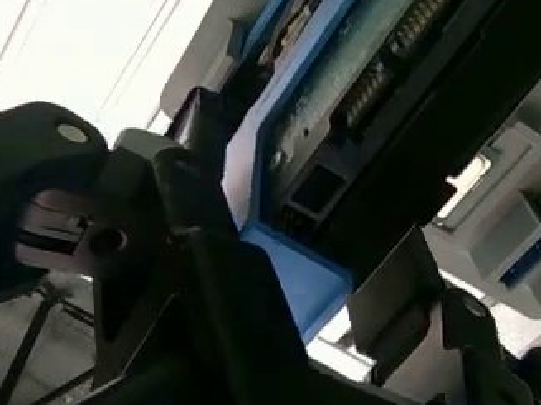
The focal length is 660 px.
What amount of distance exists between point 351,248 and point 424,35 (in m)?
0.038

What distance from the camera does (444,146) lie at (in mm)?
110

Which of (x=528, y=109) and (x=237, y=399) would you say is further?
(x=528, y=109)

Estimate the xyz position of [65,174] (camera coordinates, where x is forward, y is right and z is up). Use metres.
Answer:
(0.097, -0.031, 0.004)

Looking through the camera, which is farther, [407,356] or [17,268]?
[407,356]

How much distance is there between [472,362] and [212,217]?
0.046 m

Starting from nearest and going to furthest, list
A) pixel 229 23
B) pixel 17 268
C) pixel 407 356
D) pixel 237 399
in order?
pixel 237 399 → pixel 17 268 → pixel 407 356 → pixel 229 23

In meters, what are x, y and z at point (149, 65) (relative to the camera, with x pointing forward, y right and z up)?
(0.260, -0.048, 0.054)

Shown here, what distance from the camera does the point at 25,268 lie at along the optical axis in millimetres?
97

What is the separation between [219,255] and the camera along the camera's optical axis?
0.090 m

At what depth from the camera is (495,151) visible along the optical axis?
258 millimetres

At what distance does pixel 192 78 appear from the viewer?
0.832 ft

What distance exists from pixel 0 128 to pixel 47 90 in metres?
0.181

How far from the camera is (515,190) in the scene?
10.84 inches

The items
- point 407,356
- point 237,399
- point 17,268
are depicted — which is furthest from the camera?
point 407,356

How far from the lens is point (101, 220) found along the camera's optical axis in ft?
0.333

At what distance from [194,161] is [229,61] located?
12.4cm

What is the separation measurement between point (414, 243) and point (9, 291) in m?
0.080

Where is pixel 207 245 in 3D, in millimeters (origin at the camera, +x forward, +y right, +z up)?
(91, -9, -6)

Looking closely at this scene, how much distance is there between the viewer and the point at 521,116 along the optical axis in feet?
0.850

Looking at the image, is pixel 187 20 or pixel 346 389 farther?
pixel 187 20

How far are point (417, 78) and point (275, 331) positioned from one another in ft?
0.165

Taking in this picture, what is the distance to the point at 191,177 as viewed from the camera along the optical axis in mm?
110
